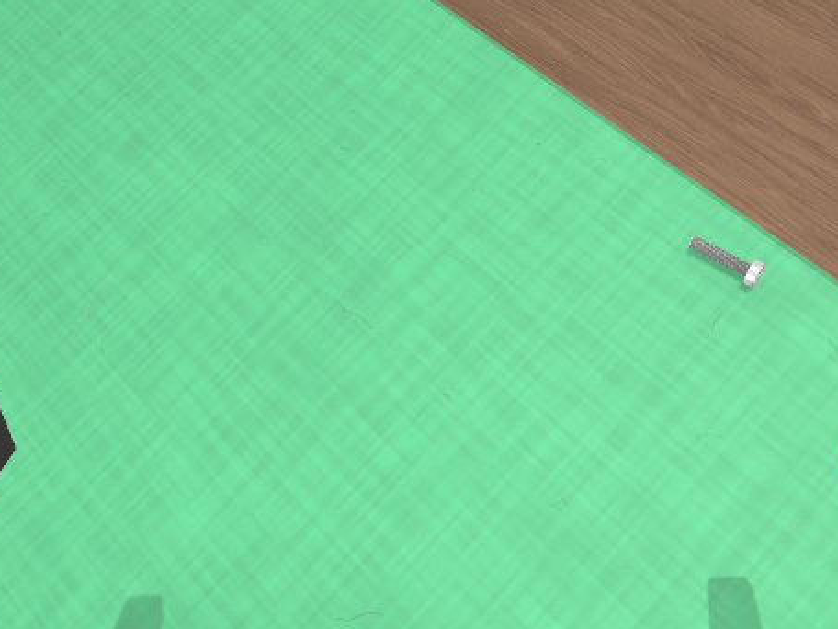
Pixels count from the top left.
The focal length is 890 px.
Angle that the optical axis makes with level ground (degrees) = 64
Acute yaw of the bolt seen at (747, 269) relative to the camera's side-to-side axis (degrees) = 37
